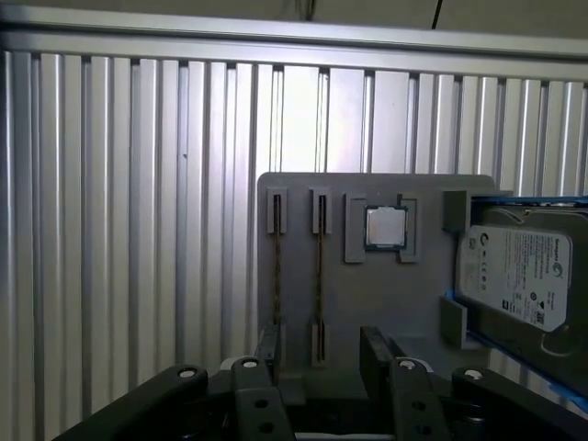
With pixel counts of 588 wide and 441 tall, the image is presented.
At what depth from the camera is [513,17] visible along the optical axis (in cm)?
31.4

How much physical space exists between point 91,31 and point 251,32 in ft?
0.436

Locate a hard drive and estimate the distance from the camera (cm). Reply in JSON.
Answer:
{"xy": [519, 276], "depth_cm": 23.4}

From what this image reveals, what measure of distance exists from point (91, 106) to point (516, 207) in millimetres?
335

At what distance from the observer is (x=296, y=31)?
0.997 ft

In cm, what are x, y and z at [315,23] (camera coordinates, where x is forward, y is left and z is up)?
(30.5, -1.8, 17.0)

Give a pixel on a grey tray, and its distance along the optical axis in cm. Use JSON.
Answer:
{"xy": [412, 322], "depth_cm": 31.7}

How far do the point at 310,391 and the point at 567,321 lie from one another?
203 millimetres

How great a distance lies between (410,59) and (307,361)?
27.6cm

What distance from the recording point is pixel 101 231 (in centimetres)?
30.6

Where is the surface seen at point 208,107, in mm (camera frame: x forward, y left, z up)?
(305, 73, 98)

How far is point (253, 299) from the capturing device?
31.6 cm

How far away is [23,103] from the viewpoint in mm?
298

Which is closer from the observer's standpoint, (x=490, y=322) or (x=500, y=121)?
(x=490, y=322)

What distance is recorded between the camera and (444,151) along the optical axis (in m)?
0.316

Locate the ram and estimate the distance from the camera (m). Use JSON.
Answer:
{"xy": [320, 266], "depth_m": 0.307}

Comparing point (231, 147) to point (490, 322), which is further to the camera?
point (231, 147)

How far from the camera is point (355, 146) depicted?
12.29 inches

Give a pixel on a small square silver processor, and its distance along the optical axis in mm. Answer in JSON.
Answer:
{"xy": [386, 228], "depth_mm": 299}

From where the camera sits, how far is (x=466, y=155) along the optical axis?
1.042ft
